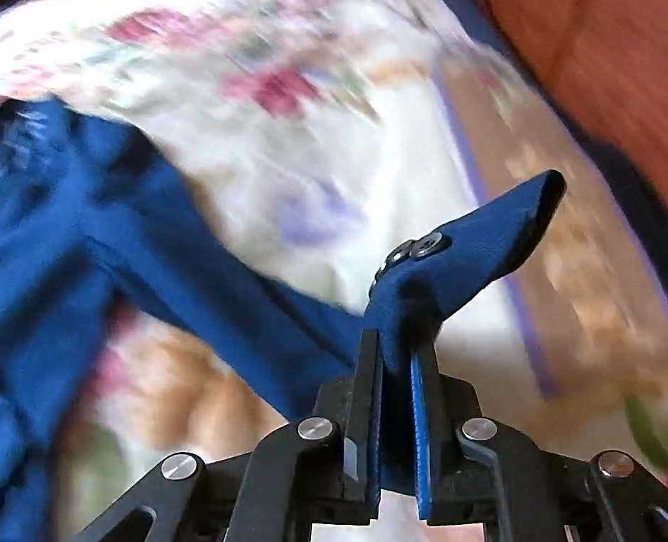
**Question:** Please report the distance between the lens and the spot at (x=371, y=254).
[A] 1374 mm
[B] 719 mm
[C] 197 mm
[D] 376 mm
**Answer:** D

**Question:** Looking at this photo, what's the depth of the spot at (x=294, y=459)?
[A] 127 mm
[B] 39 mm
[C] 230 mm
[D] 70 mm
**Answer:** D

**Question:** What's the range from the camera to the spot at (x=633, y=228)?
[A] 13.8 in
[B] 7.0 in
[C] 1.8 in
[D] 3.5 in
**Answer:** A

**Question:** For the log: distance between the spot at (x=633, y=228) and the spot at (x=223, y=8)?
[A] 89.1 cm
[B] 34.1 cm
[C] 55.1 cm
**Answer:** A

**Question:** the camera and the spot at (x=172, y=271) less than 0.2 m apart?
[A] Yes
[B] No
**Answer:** B

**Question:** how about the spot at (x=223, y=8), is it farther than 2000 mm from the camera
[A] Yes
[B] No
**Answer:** B

